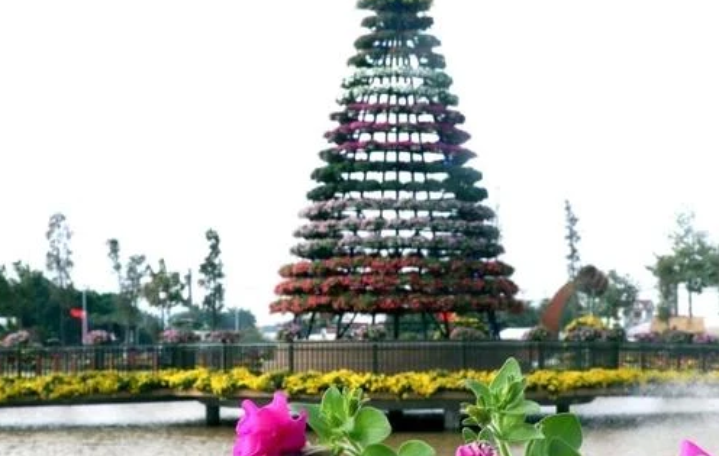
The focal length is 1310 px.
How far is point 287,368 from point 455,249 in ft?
15.3

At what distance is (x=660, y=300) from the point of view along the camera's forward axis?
6919cm

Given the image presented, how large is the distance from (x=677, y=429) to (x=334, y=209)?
8.41 metres

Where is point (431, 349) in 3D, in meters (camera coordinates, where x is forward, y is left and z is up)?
(24.07, -1.31, -2.22)

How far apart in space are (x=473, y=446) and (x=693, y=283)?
64.0m

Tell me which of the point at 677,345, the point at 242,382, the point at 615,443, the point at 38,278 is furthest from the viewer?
the point at 38,278

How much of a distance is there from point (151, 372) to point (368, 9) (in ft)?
29.9

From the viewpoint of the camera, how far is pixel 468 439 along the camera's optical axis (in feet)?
6.15

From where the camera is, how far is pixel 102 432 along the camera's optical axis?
24007mm

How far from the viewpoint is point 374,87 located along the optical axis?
27.7 m

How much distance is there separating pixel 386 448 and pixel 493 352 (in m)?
23.2

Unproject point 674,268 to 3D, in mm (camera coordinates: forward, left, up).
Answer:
(63497, -15101, -1944)

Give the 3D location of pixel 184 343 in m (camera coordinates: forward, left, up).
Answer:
(26.27, 3.50, -2.33)

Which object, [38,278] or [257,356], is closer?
[257,356]

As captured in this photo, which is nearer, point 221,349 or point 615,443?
point 615,443

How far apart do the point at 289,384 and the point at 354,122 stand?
22.6ft

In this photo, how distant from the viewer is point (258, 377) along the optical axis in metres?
23.8

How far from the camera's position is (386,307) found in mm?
26415

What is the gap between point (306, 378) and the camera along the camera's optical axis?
23622 millimetres

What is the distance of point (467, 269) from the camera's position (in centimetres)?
2723

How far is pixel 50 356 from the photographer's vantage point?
84.4 feet

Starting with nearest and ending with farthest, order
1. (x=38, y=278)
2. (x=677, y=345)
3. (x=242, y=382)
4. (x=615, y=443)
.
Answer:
(x=615, y=443) < (x=242, y=382) < (x=677, y=345) < (x=38, y=278)

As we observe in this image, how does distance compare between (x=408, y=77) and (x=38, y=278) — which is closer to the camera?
(x=408, y=77)
